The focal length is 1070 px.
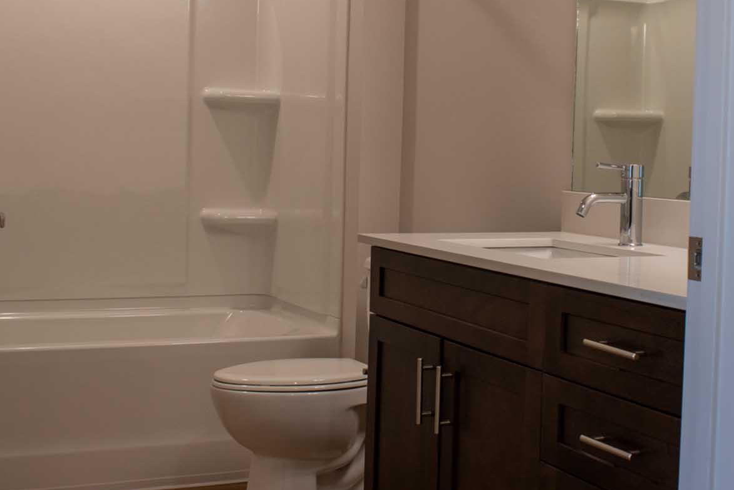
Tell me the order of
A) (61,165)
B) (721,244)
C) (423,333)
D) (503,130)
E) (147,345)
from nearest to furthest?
1. (721,244)
2. (423,333)
3. (503,130)
4. (147,345)
5. (61,165)

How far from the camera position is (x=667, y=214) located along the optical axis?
2384mm

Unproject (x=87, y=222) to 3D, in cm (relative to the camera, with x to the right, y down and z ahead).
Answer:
(-108, -9, 429)

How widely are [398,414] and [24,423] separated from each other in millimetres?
1512

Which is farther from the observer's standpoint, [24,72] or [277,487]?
[24,72]

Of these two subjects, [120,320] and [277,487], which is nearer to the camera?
[277,487]

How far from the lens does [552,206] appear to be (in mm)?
2826

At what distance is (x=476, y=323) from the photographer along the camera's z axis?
2.10 m

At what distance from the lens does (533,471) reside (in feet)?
6.26

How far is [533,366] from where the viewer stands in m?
1.91

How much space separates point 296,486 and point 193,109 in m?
1.87

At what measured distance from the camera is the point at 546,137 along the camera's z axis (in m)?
2.82

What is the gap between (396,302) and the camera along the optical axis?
2.46 metres

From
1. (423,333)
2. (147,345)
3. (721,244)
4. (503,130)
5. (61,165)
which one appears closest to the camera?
(721,244)

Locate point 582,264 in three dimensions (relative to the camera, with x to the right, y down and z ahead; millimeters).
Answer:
(408, 37, 2013)

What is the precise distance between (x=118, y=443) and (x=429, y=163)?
1338mm

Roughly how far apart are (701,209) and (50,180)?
3331 millimetres

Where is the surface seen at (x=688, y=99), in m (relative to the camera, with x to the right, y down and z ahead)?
(0.72, -0.32, 2.33)

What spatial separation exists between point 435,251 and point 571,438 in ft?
1.91

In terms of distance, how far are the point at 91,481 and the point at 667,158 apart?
6.96 feet

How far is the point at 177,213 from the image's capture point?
4408mm

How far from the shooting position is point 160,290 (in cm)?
440

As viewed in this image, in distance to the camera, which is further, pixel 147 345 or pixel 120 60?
pixel 120 60
